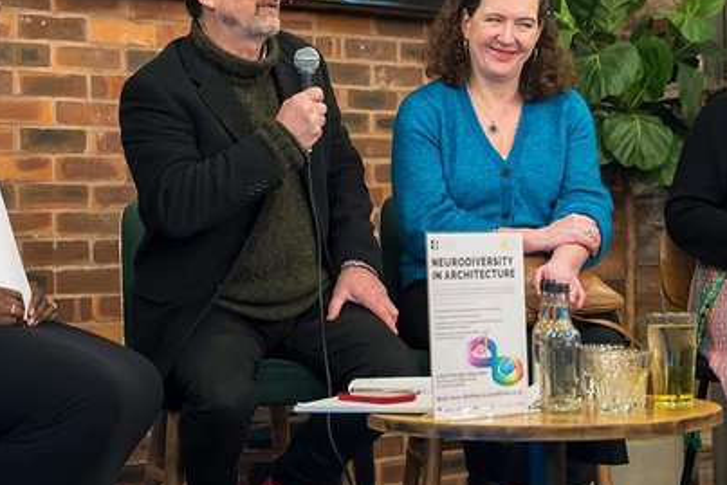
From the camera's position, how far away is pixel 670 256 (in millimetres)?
3534

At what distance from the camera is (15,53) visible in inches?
151

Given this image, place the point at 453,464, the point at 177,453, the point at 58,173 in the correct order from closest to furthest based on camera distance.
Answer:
the point at 177,453 → the point at 58,173 → the point at 453,464

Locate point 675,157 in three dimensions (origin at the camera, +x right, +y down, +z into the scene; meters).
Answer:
(0.85, -0.23, 4.54)

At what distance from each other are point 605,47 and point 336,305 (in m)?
1.70

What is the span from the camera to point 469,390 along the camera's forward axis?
239 cm

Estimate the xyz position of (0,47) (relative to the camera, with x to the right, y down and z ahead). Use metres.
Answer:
(-0.83, -0.45, 3.80)

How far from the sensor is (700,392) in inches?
153

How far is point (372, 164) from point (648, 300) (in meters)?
1.03

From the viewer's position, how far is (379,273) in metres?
3.32

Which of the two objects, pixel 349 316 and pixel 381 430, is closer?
pixel 381 430

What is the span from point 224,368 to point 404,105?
830mm

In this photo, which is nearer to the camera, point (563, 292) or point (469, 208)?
point (563, 292)

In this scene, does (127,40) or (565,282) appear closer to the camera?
(565,282)

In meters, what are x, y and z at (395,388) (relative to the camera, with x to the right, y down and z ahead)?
(0.05, 0.23, 2.59)

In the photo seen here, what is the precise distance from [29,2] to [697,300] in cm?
167

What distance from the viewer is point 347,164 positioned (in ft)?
11.3

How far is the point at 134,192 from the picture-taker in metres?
4.02

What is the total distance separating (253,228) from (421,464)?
61 centimetres

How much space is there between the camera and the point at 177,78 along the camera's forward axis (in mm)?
3172

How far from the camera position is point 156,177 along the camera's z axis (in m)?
3.08

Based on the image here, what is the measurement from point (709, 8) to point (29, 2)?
189 cm

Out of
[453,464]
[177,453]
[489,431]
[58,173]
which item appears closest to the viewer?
[489,431]
